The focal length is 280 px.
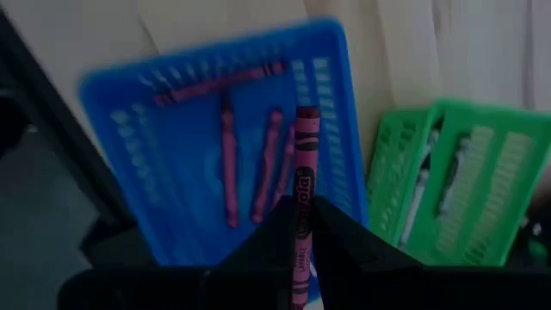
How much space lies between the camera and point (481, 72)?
0.722ft

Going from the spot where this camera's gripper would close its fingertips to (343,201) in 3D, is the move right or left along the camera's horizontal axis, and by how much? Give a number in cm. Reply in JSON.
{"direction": "right", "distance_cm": 2.9}

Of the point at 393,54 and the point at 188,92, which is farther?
the point at 393,54

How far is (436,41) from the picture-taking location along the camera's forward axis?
201 millimetres

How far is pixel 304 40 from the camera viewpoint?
131mm

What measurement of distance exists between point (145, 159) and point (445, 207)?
9.36 inches

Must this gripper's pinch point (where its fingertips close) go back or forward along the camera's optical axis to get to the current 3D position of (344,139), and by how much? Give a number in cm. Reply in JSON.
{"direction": "forward", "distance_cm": 4.0}

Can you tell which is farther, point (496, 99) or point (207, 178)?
point (496, 99)

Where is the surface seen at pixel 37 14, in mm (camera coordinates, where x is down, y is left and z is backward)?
(-70, 118, -136)

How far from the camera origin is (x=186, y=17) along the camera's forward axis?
0.505 ft

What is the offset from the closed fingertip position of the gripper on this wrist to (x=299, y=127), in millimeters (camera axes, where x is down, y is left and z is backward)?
(-29, 3, 10)

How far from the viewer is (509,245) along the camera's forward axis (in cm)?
21.4

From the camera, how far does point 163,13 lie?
150 mm

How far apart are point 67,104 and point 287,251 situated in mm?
153

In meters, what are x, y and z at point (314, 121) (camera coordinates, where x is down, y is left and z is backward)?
(-0.012, -0.013, -0.098)

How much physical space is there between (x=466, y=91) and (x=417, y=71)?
0.052m

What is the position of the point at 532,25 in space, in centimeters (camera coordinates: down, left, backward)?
(-10.4, -20.1, -22.0)

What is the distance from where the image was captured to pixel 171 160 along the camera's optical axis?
6.69 inches

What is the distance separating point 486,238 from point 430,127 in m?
0.130

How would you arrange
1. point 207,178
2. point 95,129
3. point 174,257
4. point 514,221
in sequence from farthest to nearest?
point 514,221 > point 207,178 > point 174,257 > point 95,129

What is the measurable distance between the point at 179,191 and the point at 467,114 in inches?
8.34

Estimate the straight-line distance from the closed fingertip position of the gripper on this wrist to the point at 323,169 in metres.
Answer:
0.075

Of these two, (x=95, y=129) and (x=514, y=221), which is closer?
(x=95, y=129)

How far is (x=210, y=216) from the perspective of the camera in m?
0.188

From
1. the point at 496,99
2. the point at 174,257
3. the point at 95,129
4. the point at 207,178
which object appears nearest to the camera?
the point at 95,129

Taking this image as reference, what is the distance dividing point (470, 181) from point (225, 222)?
0.196 metres

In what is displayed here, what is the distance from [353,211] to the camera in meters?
0.164
